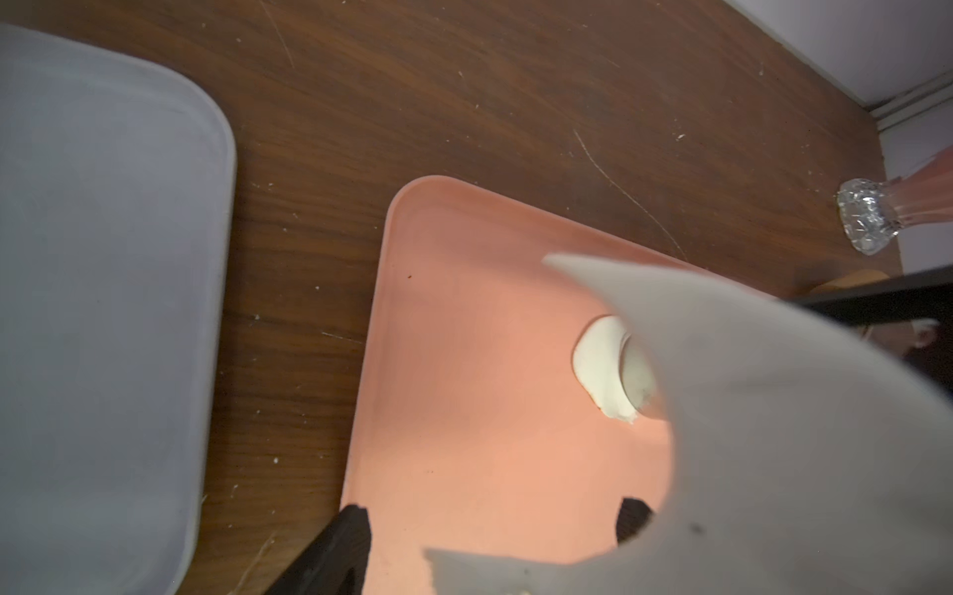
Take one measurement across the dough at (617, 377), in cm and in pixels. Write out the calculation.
Real span: about 7.0 cm
Endpoints: (585, 330), (640, 412)
Span in pixels = sqrt((640 - 585)^2 + (412 - 330)^2) = 99 px
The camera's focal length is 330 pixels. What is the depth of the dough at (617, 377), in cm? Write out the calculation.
Depth = focal length * real span / span in pixels = 330 * 7.0 / 99 = 23.3 cm
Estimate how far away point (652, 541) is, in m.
0.075
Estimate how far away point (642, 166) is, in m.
0.294
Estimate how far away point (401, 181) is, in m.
0.201
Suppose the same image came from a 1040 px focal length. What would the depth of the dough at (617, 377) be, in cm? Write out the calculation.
Depth = focal length * real span / span in pixels = 1040 * 7.0 / 99 = 73.5 cm
